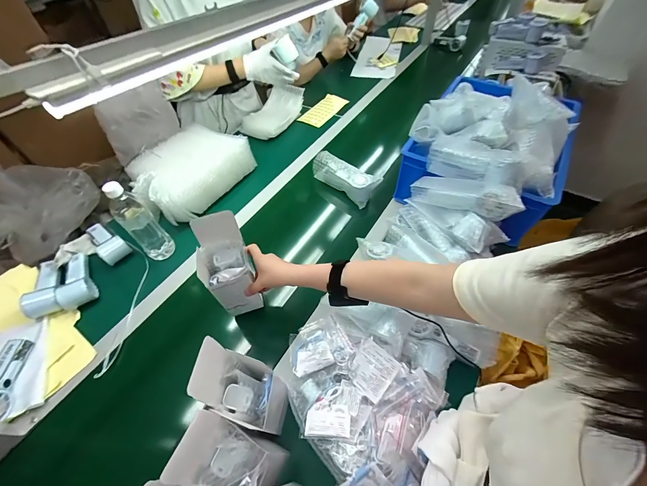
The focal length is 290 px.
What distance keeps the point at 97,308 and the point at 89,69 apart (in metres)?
0.510

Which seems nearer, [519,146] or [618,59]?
[519,146]

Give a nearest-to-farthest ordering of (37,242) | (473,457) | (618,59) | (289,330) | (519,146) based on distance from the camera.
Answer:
1. (473,457)
2. (519,146)
3. (289,330)
4. (618,59)
5. (37,242)

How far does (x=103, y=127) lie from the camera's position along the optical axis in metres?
1.455

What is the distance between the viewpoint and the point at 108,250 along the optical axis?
691 millimetres

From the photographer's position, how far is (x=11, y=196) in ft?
3.884

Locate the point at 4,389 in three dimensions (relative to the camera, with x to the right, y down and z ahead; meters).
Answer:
(-0.580, 0.267, 0.525)

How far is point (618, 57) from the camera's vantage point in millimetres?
1067

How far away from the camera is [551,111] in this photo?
2.137 ft

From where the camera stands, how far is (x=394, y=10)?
160.1cm

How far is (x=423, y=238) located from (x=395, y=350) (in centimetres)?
26.4

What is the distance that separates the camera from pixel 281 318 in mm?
766

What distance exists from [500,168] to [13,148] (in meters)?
1.934

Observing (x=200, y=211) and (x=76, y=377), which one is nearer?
(x=76, y=377)

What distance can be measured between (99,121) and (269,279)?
1.541 meters

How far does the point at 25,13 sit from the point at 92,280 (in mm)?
1325

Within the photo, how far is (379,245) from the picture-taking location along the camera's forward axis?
652 millimetres

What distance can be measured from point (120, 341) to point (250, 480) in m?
0.426

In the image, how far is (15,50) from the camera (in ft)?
4.088

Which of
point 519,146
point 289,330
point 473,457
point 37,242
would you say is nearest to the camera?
point 473,457

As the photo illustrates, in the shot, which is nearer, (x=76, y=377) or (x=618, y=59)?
(x=76, y=377)

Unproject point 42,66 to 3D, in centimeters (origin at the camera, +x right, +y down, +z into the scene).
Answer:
(-35.3, -22.2, 36.3)

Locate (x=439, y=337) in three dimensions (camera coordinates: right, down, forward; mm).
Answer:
(215, 174, 533)
